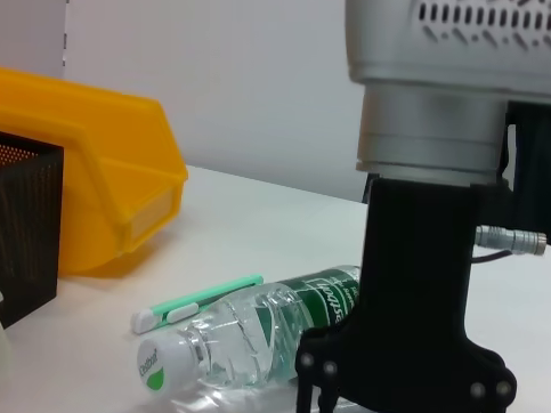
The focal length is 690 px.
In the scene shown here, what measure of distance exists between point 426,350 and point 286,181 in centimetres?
66.2

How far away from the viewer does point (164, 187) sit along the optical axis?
1.868 ft

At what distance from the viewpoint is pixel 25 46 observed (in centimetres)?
78.1

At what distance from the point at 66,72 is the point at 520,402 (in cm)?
65.7

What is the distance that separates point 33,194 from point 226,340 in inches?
6.12

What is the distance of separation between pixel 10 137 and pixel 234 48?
0.427m

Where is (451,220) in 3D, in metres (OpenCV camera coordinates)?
(0.058, 0.005, 0.230)

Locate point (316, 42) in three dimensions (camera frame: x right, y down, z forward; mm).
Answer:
(49, -195, 836)

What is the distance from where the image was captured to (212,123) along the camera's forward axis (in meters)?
0.878

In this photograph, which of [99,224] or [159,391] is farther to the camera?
[99,224]

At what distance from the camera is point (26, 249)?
43.7 centimetres

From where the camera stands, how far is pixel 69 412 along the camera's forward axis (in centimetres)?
37.0

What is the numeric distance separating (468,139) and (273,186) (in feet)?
2.021

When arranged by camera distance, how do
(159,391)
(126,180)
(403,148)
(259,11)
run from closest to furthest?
(403,148), (159,391), (126,180), (259,11)

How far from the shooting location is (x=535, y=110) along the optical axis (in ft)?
4.909

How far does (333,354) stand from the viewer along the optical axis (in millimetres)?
247

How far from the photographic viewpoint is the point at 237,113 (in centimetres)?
87.1

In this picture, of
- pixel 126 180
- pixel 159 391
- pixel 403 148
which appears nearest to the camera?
pixel 403 148

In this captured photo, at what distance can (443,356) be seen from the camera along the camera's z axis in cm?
24.0

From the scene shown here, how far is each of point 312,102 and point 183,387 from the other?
54.8 centimetres

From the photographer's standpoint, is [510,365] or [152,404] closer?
[152,404]

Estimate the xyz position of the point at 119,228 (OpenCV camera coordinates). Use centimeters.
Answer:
(-11.2, 1.6, 49.4)

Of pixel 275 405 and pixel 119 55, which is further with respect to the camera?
pixel 119 55
